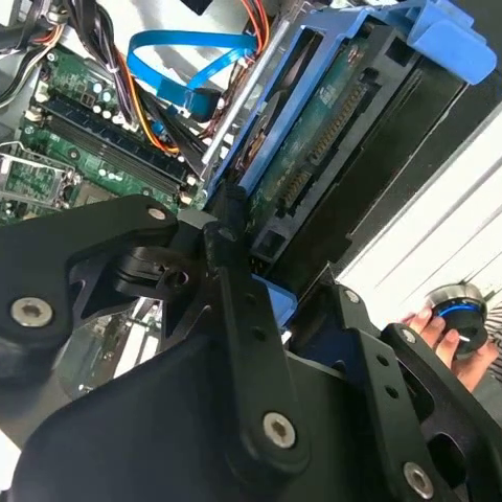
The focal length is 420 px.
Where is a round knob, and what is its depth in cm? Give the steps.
Position in the image: (459, 313)
Edge pixels: (447, 285), (478, 347)
Size in pixels = sqrt((478 - 447)^2 + (347 - 285)^2) = 69 px
Physical size ≈ 7.3 cm
Depth = focal length * physical size / size in pixels = 420 * 7.3 / 69 = 44.4 cm
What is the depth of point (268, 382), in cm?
7.0
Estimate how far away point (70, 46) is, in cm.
34.3
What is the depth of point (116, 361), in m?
0.446
